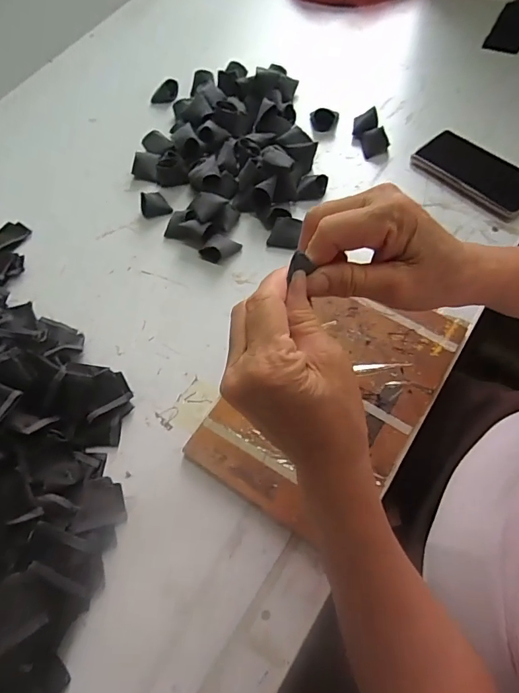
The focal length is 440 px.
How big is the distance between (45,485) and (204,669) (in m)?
0.211

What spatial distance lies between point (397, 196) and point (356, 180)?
39.6cm

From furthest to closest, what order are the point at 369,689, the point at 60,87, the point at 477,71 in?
the point at 60,87
the point at 477,71
the point at 369,689

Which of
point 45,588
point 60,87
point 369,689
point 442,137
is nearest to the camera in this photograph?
point 369,689

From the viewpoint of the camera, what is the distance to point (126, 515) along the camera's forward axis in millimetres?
420

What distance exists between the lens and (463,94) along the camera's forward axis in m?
0.643

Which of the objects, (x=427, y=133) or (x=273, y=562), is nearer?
(x=273, y=562)

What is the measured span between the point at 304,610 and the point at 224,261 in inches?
15.37

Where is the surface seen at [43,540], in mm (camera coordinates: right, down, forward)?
(-184, 165, 371)

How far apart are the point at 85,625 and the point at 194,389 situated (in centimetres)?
23.6

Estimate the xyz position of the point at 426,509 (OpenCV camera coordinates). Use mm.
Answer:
(167, 163, 430)

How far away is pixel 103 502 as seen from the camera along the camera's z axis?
1.370 feet

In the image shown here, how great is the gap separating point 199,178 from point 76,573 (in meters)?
0.477

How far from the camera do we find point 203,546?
40.3cm

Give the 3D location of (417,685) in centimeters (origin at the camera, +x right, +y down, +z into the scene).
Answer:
(8.4, 17.9, 22.5)

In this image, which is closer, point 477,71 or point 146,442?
point 146,442

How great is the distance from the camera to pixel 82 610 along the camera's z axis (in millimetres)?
379

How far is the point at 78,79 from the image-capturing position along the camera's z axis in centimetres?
81.6

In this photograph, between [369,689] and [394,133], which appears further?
[394,133]

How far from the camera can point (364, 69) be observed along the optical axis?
2.961ft

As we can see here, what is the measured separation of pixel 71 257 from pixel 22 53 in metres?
0.637

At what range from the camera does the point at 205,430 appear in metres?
0.442

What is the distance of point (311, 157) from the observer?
23.66 inches
